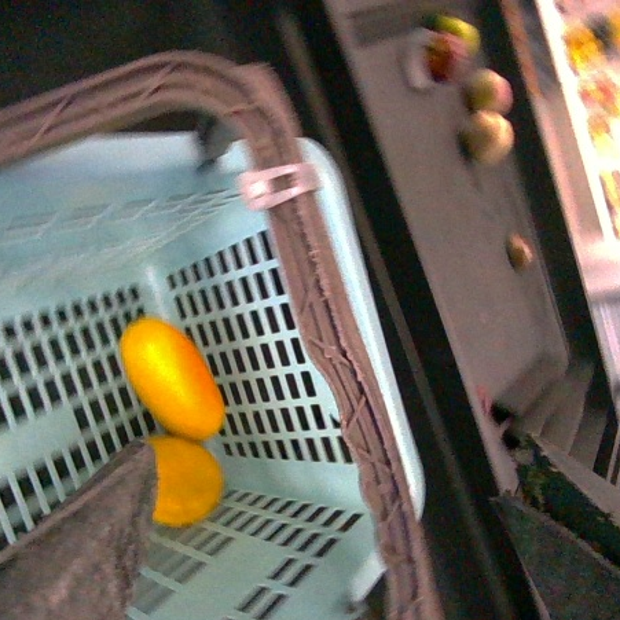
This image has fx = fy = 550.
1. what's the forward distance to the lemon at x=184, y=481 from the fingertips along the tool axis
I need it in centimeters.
23.5 centimeters in the pointing direction.
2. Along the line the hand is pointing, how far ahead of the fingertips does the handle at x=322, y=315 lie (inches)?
3.6 inches.
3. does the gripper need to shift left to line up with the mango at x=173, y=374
Yep
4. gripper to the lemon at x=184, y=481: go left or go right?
Easy: left.
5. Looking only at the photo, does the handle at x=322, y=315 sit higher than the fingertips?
Yep.
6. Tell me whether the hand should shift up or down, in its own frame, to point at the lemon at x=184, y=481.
You'd move down.
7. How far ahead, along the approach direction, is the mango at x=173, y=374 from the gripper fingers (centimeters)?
Still 27.4 centimeters.
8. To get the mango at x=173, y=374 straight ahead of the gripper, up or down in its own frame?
Move down.
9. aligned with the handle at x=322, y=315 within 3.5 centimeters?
Yep
